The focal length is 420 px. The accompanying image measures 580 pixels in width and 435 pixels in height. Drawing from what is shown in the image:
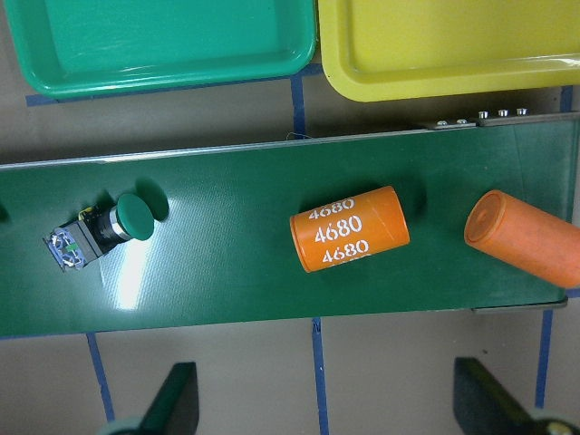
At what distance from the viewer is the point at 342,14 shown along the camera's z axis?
341mm

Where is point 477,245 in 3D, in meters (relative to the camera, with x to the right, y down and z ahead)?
(0.134, 0.020, 0.305)

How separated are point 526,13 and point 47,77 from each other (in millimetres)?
411

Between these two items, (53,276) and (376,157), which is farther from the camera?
(53,276)

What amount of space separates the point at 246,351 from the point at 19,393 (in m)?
0.273

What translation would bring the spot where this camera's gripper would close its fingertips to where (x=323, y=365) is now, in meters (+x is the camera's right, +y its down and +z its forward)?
(0.023, 0.103, 0.297)

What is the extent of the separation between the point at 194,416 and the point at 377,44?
325mm

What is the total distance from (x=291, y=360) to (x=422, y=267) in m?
0.191

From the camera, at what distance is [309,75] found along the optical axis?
14.66 inches

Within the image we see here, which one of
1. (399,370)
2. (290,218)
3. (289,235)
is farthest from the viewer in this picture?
(399,370)

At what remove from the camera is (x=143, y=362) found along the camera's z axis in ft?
1.524

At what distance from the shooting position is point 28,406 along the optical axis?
48.7 cm

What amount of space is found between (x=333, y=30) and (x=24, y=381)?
0.497 metres

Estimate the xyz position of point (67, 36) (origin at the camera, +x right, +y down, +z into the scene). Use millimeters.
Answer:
(-197, -159, 368)

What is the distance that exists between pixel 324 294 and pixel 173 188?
15.3cm

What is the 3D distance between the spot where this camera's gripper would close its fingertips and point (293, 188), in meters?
0.191

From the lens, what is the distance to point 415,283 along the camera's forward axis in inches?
13.86

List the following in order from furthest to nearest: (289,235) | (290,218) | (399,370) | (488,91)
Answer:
(399,370)
(488,91)
(289,235)
(290,218)

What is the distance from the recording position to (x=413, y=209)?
33.5cm

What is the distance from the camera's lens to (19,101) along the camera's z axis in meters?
0.388

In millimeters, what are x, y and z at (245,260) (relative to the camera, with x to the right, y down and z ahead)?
(-39, 36, 352)

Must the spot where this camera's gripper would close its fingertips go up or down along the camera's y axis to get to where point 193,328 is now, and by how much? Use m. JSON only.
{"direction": "down", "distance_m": 0.061}

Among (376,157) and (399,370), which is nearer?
(376,157)

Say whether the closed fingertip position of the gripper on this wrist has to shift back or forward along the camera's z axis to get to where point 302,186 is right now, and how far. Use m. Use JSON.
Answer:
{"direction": "forward", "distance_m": 0.171}

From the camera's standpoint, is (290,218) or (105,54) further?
(105,54)

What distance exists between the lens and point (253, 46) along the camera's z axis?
1.198 feet

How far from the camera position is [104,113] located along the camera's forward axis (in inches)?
15.30
